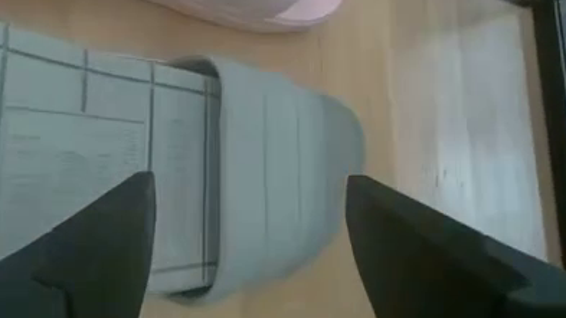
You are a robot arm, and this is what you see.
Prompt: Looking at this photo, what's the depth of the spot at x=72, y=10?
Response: About 20.0 centimeters.

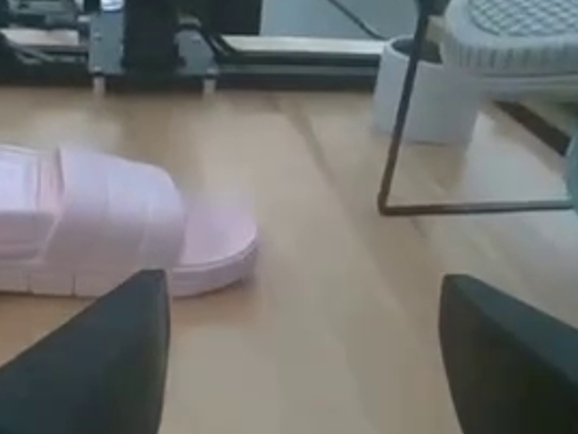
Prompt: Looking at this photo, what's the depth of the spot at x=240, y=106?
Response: About 68.5 centimeters.

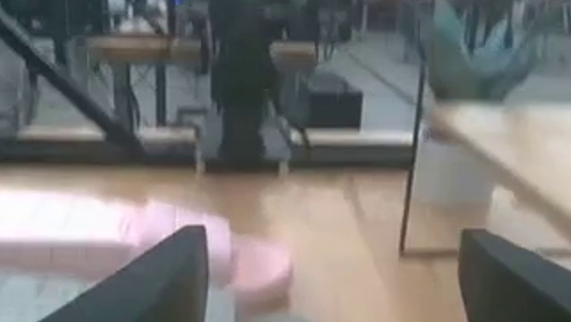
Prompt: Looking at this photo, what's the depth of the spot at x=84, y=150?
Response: About 76.2 centimeters.

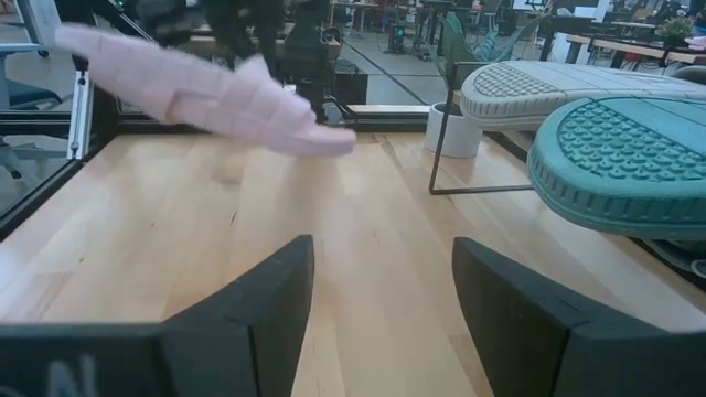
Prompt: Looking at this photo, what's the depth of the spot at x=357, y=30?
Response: About 422.0 centimeters.

